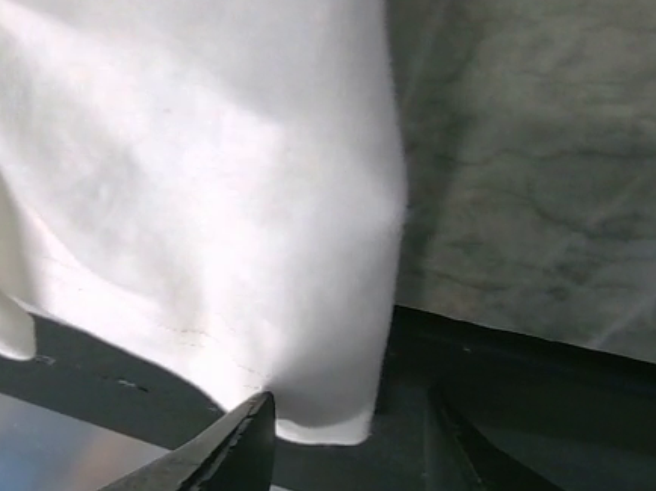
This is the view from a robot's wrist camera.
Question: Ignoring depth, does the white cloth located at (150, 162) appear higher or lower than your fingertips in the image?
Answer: The white cloth located at (150, 162) is higher in the image.

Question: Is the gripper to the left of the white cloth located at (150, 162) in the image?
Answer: No

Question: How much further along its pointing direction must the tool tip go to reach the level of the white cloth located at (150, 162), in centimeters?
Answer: The white cloth located at (150, 162) is 1.1 cm ahead.

